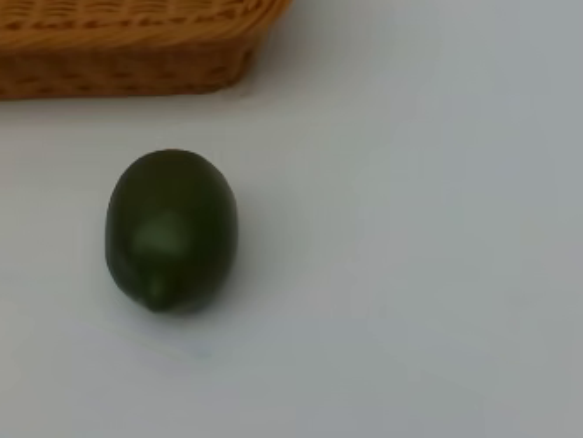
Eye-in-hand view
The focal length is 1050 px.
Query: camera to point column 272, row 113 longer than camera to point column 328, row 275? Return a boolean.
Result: True
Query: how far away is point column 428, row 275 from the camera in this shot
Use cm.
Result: 45.2 centimetres
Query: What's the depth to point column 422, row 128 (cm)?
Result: 51.0 centimetres
